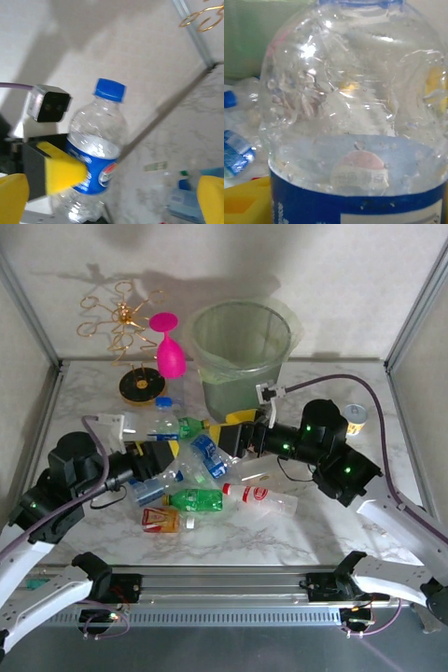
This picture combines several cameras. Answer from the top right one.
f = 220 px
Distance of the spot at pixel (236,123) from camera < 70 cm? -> yes
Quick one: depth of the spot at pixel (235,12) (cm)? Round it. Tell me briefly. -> The spot at pixel (235,12) sits 32 cm from the camera.
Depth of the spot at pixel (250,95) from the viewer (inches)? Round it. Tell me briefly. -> Measured from the camera, the spot at pixel (250,95) is 17 in away.
